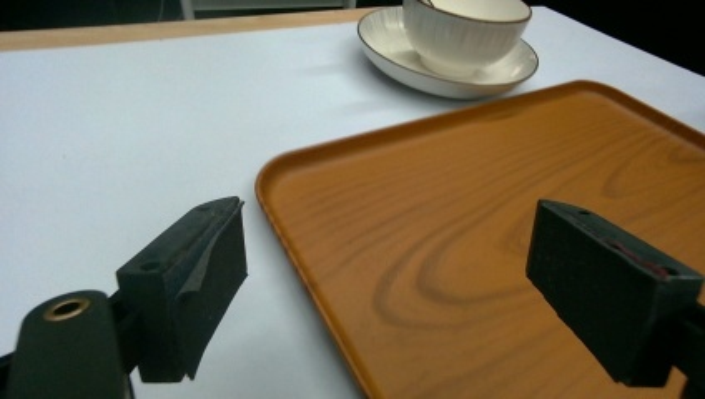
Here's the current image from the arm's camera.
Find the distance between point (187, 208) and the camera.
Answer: About 210 mm.
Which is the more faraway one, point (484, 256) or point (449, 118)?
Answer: Point (449, 118).
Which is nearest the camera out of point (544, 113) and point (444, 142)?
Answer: Point (444, 142).
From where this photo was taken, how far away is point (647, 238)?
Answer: About 237 mm.
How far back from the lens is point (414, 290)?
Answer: About 188 mm.
